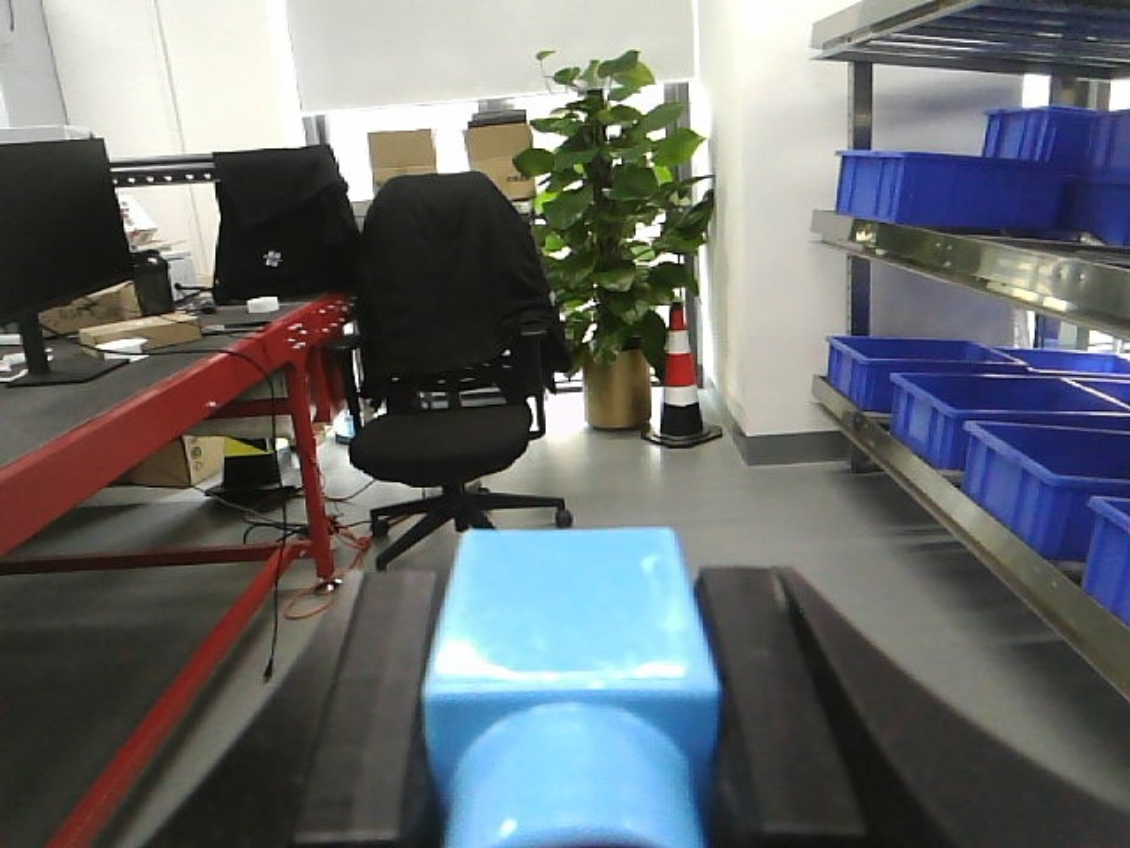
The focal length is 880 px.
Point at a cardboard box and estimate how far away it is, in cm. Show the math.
Pixel: (406, 151)
Endpoints: (372, 160), (433, 150)
Apparent span = sqrt((433 - 372)**2 + (160 - 150)**2) = 62 px
Actual span ~ 22.1 cm
Depth = focal length * actual span / apparent span = 880 * 22.1 / 62 = 313.7 cm
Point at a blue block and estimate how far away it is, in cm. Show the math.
Pixel: (571, 684)
Endpoints: (424, 688), (719, 688)
Apparent span = 719 - 424 = 295 px
Actual span ~ 2.8 cm
Depth = focal length * actual span / apparent span = 880 * 2.8 / 295 = 8.4 cm
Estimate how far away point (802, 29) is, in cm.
257.7
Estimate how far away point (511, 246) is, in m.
2.547
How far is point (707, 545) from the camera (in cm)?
244.5
